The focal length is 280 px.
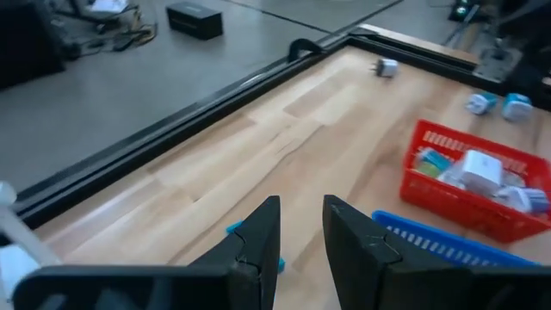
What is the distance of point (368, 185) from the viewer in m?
0.362

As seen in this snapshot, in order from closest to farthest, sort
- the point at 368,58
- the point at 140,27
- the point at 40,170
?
the point at 368,58 → the point at 40,170 → the point at 140,27

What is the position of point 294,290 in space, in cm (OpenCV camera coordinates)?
(1.5, 12.4, 26.1)

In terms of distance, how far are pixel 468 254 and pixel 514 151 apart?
0.177 meters

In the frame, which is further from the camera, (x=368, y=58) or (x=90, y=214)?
(x=368, y=58)

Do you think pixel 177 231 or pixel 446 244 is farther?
pixel 177 231

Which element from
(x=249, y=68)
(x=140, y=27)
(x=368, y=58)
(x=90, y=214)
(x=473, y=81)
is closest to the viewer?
(x=90, y=214)

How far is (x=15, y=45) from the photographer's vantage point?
2039mm

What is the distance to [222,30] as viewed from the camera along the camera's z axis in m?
2.997

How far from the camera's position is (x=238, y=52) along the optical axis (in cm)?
268.1

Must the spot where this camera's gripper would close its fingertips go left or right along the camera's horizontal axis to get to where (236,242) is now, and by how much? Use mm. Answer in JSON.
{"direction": "left", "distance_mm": 20}

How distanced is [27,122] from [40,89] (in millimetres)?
449

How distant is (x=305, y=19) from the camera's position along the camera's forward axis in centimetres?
343.0

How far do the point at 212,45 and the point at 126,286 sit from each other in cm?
305.1

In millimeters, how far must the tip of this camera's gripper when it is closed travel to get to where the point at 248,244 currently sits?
46

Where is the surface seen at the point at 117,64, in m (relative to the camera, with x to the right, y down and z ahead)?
(-1.415, -0.828, 2.437)

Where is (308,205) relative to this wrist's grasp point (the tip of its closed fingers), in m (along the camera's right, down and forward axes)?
(0.027, 0.038, 0.224)

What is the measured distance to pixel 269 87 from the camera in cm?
51.6

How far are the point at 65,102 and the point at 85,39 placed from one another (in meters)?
1.189

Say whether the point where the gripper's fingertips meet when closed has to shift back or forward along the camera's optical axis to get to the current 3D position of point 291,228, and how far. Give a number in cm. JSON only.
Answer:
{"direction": "forward", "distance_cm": 20.0}

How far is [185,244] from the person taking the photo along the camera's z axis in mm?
289

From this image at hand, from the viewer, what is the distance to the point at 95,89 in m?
2.129

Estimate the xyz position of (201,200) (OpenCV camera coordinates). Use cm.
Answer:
(-9.1, 5.0, 33.1)

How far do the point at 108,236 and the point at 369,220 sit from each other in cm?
30.0

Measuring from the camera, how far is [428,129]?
375 mm

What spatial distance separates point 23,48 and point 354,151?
108.65 inches
